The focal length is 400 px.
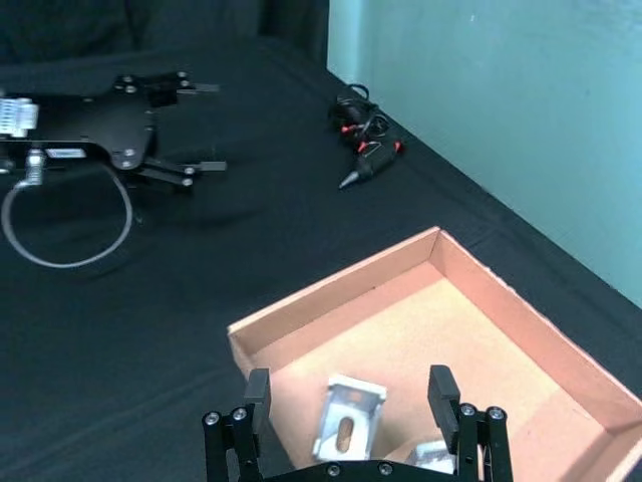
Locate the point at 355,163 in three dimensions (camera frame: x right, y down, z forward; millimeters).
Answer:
(40, -88, 444)

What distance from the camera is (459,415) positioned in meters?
0.133

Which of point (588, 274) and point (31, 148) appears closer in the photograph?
point (31, 148)

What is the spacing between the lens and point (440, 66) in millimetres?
794

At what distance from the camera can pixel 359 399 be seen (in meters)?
0.249

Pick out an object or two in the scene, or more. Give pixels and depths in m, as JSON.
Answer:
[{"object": "silver angle iron", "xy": [348, 423], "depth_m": 0.261}]

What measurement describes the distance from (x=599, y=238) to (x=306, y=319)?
56.5cm

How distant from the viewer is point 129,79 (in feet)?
0.981

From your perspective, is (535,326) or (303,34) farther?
(303,34)

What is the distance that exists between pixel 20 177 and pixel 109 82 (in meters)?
0.227

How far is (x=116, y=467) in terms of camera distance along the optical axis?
237 millimetres

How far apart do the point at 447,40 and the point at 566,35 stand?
0.232 m

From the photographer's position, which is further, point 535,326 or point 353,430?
point 535,326

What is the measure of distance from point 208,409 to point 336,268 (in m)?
0.159

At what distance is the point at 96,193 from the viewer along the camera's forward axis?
397 millimetres

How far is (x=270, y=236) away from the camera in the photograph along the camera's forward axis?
1.245 feet

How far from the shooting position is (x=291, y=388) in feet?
0.910

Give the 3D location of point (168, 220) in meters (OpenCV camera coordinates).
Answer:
(-0.147, -0.021, 0.382)
